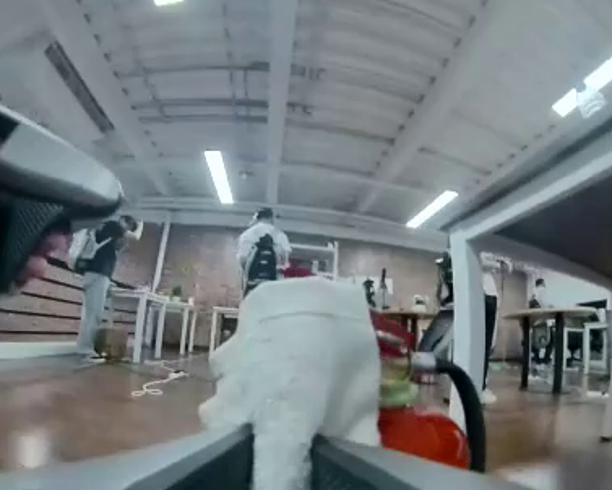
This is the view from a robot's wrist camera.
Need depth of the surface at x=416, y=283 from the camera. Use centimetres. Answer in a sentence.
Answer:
From the lens, the surface at x=416, y=283 is about 469.9 centimetres away.
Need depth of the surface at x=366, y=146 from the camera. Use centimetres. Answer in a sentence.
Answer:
From the lens, the surface at x=366, y=146 is about 337.7 centimetres away.
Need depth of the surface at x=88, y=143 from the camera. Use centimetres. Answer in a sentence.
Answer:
From the lens, the surface at x=88, y=143 is about 268.4 centimetres away.
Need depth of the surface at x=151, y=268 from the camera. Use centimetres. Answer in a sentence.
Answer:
From the lens, the surface at x=151, y=268 is about 398.8 centimetres away.
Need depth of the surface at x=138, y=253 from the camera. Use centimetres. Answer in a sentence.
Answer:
From the lens, the surface at x=138, y=253 is about 403.3 centimetres away.
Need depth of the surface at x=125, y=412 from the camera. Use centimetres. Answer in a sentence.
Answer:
From the lens, the surface at x=125, y=412 is about 78.6 centimetres away.
